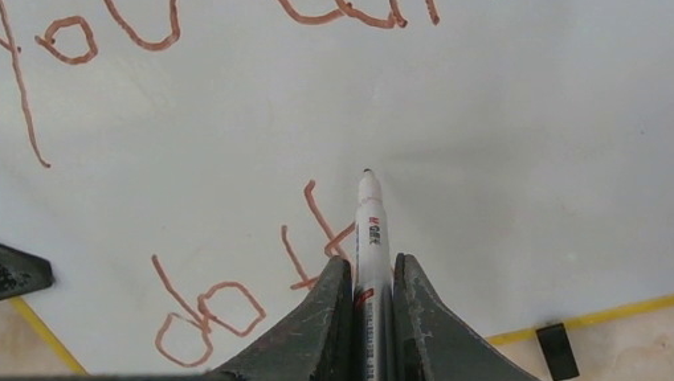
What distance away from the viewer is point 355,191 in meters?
0.236

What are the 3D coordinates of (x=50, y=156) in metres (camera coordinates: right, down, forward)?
(-0.114, -0.014, 0.240)

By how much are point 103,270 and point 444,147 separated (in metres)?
0.163

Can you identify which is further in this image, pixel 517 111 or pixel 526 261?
pixel 526 261

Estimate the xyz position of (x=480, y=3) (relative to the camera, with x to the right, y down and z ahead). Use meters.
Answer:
(0.049, -0.064, 0.192)

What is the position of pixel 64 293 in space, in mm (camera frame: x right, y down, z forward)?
(-126, 48, 279)

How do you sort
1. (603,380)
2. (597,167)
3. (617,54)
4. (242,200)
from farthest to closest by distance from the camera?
(603,380) → (242,200) → (597,167) → (617,54)

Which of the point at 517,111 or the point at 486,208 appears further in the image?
the point at 486,208

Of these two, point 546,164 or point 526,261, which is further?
point 526,261

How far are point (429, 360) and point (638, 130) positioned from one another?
170 mm

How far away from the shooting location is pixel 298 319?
102mm

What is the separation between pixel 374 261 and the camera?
0.463 feet

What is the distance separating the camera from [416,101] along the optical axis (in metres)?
0.212

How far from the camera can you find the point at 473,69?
20.4cm

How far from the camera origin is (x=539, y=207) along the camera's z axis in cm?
23.1

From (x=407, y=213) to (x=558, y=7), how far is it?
0.326 ft

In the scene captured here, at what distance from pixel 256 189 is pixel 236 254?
0.036 metres

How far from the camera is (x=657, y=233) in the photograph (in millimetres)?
233

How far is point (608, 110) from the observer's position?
0.207 m

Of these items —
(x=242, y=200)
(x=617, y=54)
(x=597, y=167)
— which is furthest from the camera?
(x=242, y=200)

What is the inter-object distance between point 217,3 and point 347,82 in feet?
0.171

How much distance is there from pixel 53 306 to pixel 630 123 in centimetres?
27.0

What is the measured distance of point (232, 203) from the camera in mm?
243
